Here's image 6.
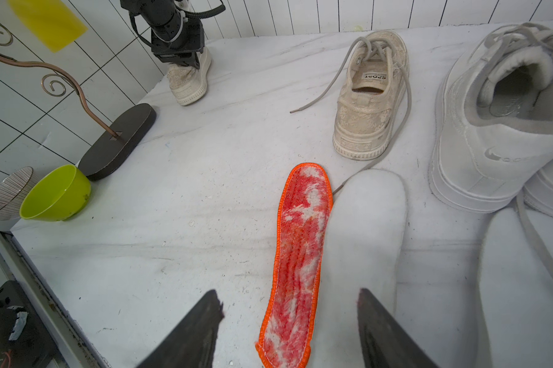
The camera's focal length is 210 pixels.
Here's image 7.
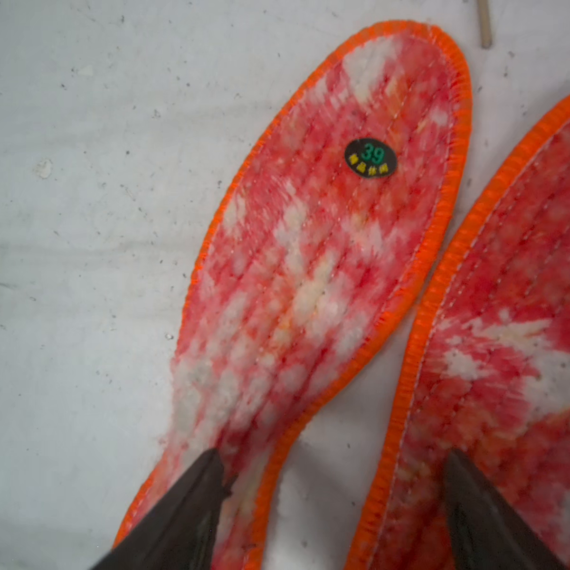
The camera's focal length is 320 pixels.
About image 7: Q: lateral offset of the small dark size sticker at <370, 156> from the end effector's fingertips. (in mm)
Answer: 12 millimetres right
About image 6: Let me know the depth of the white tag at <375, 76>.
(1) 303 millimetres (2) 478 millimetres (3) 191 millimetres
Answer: (1)
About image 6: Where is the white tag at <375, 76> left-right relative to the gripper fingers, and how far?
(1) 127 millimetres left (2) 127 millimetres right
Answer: (2)
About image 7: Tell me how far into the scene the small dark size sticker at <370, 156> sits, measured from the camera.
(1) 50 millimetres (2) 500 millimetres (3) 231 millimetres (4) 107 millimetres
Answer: (4)
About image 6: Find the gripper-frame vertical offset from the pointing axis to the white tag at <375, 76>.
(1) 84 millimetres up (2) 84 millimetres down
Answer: (1)
